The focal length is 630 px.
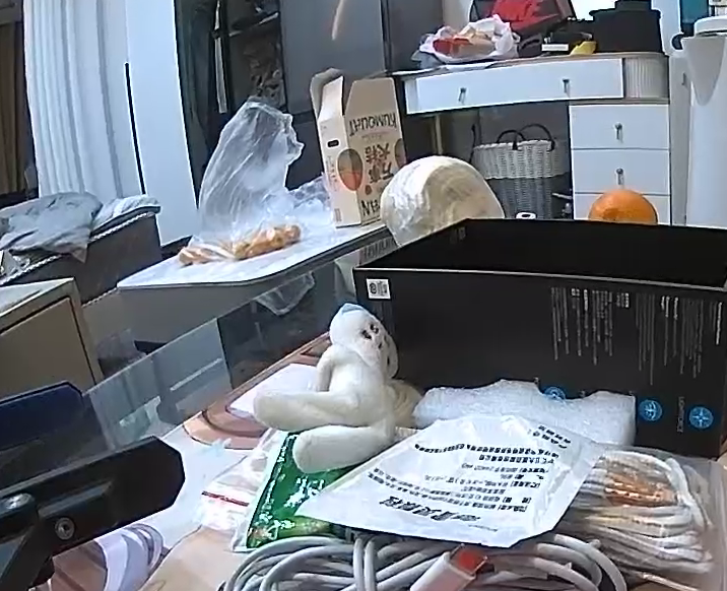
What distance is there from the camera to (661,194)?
6.168ft

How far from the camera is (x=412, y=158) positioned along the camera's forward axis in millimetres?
2480

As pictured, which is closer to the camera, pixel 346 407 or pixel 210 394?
pixel 346 407

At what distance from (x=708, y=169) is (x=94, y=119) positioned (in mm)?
3722

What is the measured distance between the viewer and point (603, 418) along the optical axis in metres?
0.224

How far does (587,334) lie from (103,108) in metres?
3.864

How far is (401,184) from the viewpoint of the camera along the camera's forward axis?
64.3cm

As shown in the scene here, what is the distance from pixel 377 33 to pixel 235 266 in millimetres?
1427

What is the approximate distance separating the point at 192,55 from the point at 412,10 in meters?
1.241

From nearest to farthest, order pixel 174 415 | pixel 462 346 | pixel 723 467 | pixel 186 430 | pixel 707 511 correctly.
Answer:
pixel 707 511
pixel 723 467
pixel 462 346
pixel 186 430
pixel 174 415

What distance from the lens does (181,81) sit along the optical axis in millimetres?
3106

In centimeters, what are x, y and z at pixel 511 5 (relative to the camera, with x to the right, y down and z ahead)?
(48.0, -116.4, 224.4)

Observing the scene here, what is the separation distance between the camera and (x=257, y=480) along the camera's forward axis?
9.72 inches

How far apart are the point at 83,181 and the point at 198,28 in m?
1.131

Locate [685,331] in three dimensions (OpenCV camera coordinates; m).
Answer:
(0.120, 0.011, 0.213)

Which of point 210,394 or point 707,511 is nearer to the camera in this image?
point 707,511

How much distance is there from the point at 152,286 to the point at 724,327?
128.9 centimetres

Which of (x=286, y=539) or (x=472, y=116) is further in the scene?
(x=472, y=116)

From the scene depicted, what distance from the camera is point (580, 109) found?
6.460 feet

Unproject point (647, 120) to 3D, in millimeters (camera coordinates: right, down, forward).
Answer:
(868, -608, 1837)

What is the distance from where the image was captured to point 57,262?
1.754 metres

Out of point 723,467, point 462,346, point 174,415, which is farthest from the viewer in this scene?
point 174,415

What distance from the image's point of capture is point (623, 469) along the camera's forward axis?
0.626ft
